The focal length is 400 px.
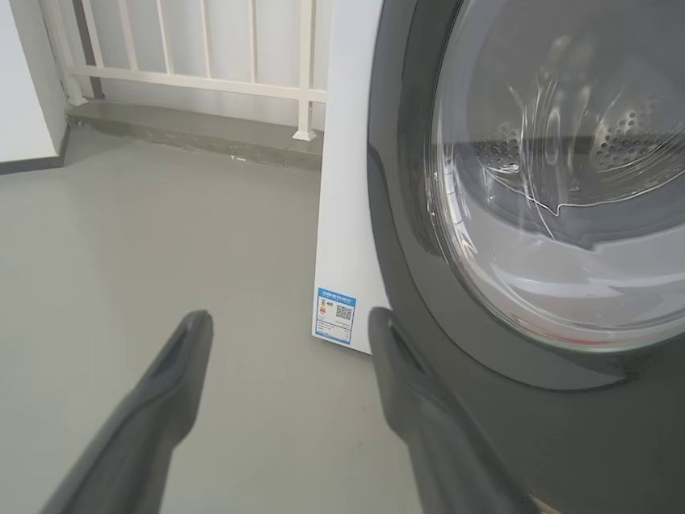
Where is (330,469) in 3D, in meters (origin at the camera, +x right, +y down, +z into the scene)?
(-0.016, 0.299, 0.557)

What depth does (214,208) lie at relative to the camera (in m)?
1.178

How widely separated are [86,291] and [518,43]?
2.972 feet

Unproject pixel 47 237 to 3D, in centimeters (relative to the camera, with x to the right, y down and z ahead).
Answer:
(-81.3, -5.4, 99.2)

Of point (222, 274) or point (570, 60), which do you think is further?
point (222, 274)

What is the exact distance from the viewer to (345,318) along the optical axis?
68.7 centimetres

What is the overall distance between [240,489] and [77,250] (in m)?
0.775

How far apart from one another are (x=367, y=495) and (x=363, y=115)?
493 mm

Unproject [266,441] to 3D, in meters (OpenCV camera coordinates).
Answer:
(-0.111, 0.276, 0.579)

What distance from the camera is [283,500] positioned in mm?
513

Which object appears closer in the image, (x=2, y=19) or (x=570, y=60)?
(x=570, y=60)

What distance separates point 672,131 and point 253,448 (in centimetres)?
64.0

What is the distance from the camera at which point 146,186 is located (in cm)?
126.9

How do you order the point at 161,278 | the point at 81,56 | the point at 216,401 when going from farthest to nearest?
1. the point at 81,56
2. the point at 161,278
3. the point at 216,401

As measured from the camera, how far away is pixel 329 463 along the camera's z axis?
0.563m

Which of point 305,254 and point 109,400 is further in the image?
point 305,254

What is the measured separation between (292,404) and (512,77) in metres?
0.548

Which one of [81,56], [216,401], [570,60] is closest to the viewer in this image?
[570,60]

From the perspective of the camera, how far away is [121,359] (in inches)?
26.65

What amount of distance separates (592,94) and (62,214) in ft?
4.253

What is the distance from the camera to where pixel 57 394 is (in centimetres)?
60.1

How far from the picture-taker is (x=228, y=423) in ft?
1.955

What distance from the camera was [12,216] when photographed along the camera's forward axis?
1069 millimetres
